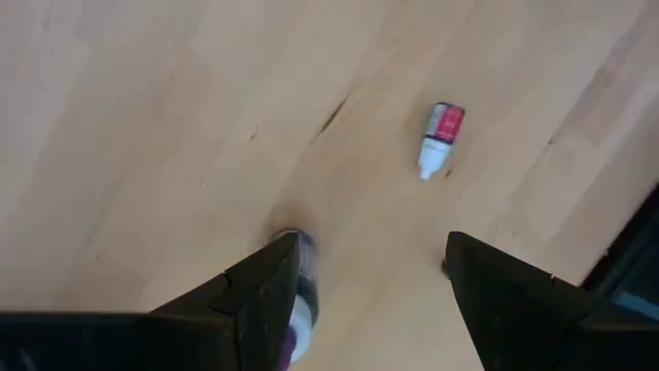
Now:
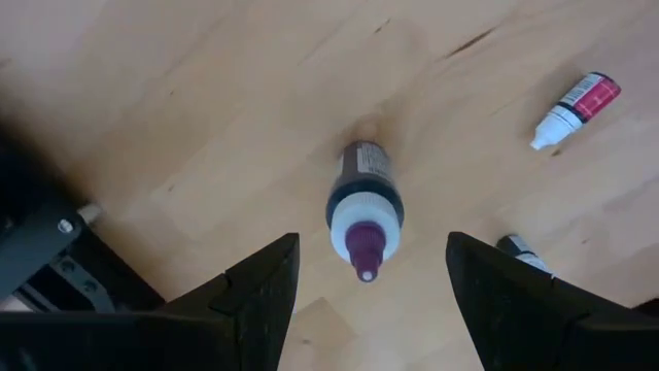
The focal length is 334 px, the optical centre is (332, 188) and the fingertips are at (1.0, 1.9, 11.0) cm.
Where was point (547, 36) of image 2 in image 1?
[390, 89]
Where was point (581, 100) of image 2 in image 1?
[438, 128]
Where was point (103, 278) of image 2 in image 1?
out of view
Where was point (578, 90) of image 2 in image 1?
[432, 121]
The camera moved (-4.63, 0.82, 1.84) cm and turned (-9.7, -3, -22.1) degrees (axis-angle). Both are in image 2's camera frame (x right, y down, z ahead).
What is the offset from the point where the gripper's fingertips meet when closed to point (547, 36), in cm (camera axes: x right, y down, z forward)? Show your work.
Same point in image 1: (390, 89)
Lens distortion: small
Without the rotation = (390, 89) rotated by (9.7, 3, 22.1) degrees = (459, 59)
Disparity in x = 459 - 547 = -88 px
Pixels from centre = 459 - 332 = 127 px
Depth = (focal length × move right - pixels from centre × move ahead) / disparity = (334 × (-4.63) - 127 × 1.84) / (-88) = (-1546.42 - 233.68) / (-88) = -1780.1 / (-88) = 20.2 cm
Right of the camera ≈ 13.2 cm
Down from the camera ≈ -9.3 cm
From the fingertips = (right, down, depth) - fingertips = (13.2, -9.3, 20.2) - (1.0, 1.9, 11.0) = (12.2, -11.2, 9.2) cm
If I closed now, would that point be between the fingertips? no
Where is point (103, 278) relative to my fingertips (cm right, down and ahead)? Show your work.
Same point in image 1: out of view, so can't triangulate
Estimated depth ≈ 23.4 cm
Right of the camera ≈ -16.3 cm
Down from the camera ≈ 6.4 cm
From the fingertips = (right, down, depth) - fingertips = (-16.3, 6.4, 23.4) - (1.0, 1.9, 11.0) = (-17.3, 4.5, 12.4) cm
If I closed now, would that point be between the fingertips? no
